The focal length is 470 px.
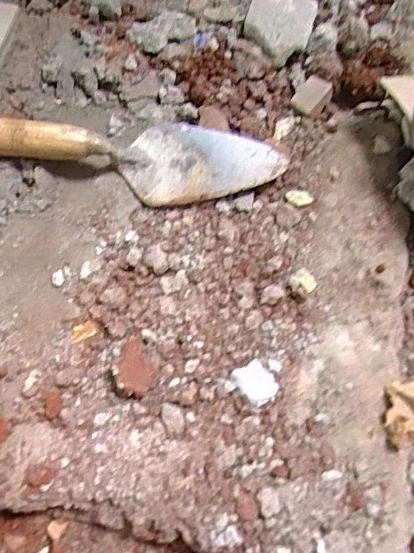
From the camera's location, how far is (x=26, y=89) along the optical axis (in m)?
0.479

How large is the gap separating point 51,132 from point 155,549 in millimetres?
380

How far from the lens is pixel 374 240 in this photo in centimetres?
46.6

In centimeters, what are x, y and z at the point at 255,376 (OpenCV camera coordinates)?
(4.0, 8.4, 40.5)

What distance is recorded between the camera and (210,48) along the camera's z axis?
1.706 ft

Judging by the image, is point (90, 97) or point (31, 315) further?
point (90, 97)

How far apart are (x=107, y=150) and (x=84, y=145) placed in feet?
0.074

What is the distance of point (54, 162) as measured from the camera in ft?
1.454

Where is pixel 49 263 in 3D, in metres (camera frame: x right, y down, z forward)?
(-0.147, -0.013, 0.431)

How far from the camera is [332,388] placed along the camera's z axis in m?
0.409

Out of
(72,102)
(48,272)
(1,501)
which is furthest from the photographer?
(72,102)

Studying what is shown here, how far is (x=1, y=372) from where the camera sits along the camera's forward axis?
40.3 cm

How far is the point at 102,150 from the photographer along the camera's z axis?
1.424 feet

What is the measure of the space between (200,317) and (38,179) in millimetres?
201

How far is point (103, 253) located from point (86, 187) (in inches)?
2.80

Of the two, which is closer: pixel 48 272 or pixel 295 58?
pixel 48 272

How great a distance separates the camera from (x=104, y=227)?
0.457 meters

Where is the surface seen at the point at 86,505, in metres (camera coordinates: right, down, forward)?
(-0.097, 0.183, 0.384)

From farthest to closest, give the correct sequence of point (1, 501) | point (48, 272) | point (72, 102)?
point (72, 102) > point (48, 272) > point (1, 501)

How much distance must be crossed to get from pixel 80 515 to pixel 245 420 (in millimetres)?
163

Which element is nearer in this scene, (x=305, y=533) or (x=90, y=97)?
(x=305, y=533)

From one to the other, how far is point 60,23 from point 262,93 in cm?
24.2

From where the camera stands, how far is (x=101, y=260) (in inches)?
17.41
